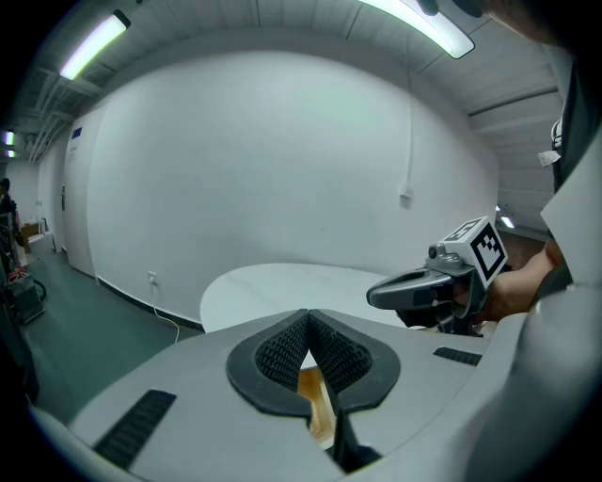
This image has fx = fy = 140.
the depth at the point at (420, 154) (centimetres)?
78.0
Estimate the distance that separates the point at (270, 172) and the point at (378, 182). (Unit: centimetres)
66.2
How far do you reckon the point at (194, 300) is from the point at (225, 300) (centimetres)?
78.1
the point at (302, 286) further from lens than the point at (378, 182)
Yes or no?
no
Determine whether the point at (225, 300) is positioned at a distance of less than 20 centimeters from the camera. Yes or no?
no
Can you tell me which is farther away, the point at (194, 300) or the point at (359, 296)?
point at (194, 300)
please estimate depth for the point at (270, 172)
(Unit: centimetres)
74.5
